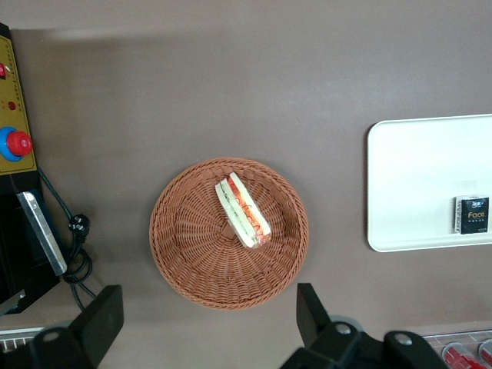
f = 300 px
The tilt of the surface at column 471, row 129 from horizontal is 0°.
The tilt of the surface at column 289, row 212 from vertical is 29°.
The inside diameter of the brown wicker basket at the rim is 27.3 centimeters.
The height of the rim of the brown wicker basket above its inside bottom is 4.4 centimeters.
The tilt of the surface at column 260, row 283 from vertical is 39°.
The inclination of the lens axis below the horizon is 81°.
